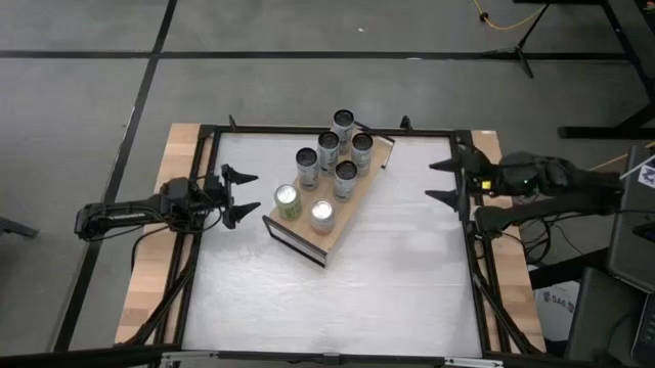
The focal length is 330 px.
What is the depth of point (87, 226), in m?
0.867
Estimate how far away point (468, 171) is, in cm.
66.1
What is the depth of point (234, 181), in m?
0.928
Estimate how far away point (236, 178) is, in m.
0.914
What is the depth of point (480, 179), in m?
0.643
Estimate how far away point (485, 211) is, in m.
0.925
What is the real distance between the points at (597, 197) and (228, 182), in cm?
93.1
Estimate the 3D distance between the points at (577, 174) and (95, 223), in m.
1.154
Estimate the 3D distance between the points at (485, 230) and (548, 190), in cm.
31.1
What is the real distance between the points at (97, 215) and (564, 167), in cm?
109.4
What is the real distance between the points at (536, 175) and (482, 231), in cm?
33.1
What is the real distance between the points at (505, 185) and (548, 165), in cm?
8.6
